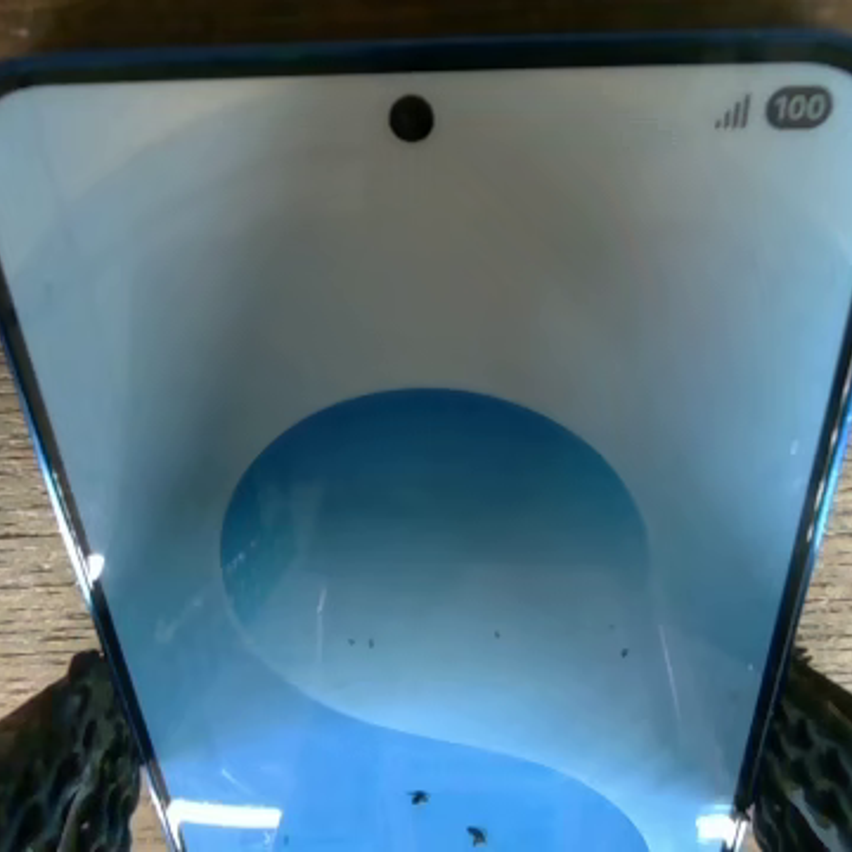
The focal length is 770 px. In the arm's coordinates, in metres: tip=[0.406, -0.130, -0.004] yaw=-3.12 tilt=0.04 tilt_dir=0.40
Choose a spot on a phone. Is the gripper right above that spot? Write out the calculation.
Phone: pixel (436, 292)
Going straight down, the gripper lands at: (443, 699)
Offset right in the picture ~ -0.001 m
Offset up in the picture ~ 0.054 m
Picture right, in the arm's axes = (cos(yaw), sin(yaw)) = (cos(-3.12), sin(-3.12)) = (-1.000, -0.022)
Picture up, in the arm's axes = (-sin(yaw), cos(yaw)) = (0.022, -1.000)
Move = offset right * picture right + offset up * picture up = -0.001 * (-1.000, -0.022) + 0.054 * (0.022, -1.000) = (0.002, -0.054) m
Goal = tip + move = (0.406, -0.130) + (0.002, -0.054) = (0.408, -0.184) m
Length of the move = sqrt(0.002**2 + (-0.054)**2) = 0.054 m
Lined up (within 0.02 m)? 0.054 >= 0.02, so no
